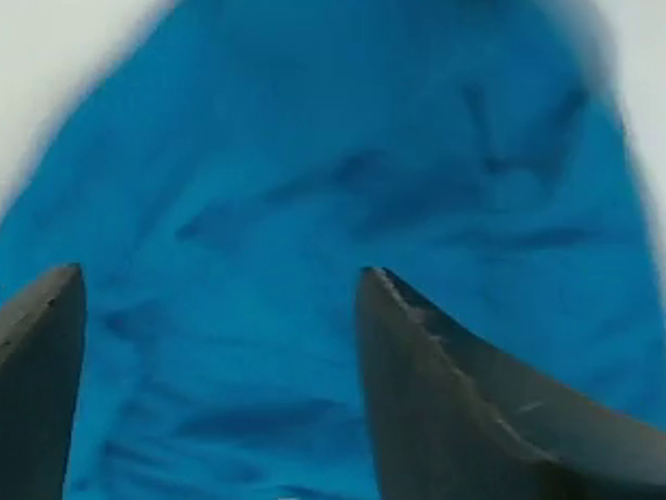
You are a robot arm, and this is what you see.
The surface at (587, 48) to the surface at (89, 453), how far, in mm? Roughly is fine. About 318 mm
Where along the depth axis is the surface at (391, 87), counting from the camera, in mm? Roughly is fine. About 309 mm
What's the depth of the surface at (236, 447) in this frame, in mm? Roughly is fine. About 406 mm
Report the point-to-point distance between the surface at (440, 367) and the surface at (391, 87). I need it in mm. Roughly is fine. About 225 mm
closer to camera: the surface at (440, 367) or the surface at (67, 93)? The surface at (440, 367)
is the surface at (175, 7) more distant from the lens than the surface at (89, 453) No
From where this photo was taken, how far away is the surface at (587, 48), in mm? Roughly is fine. About 291 mm
